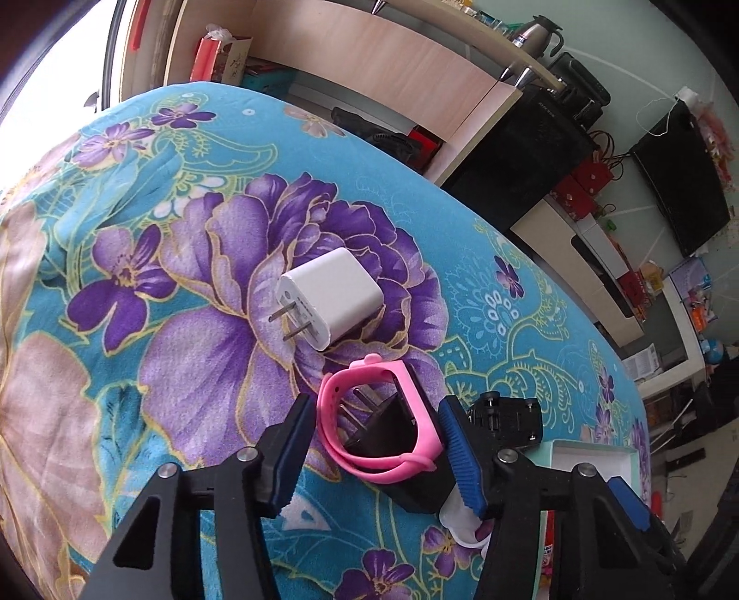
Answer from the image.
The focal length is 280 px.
<question>Given the spot at (x=381, y=273) and the spot at (x=281, y=354), return the one farther from the camera.</question>
<answer>the spot at (x=381, y=273)</answer>
<question>which of the spot at (x=276, y=388) and the spot at (x=459, y=184) does the camera see from farther away</question>
<answer>The spot at (x=459, y=184) is further.</answer>
<question>Please report the distance between the lens and the spot at (x=531, y=384).</question>
<answer>The camera is 8.6 inches from the spot at (x=531, y=384).</answer>
<question>Camera-to-spot at (x=595, y=183) range?</question>
<answer>Depth: 37.6 inches.</answer>
<question>Not the pixel distance, the real one: how far is the spot at (x=381, y=273) from the spot at (x=531, y=384)?</question>
<answer>It comes to 6.4 inches.</answer>
<question>Tell me the distance between the spot at (x=276, y=388) and the spot at (x=459, y=184).</question>
<answer>46.8 inches</answer>
<question>What depth does the camera see the spot at (x=430, y=155) at?</question>
<answer>Somewhere near 44.1 inches.</answer>
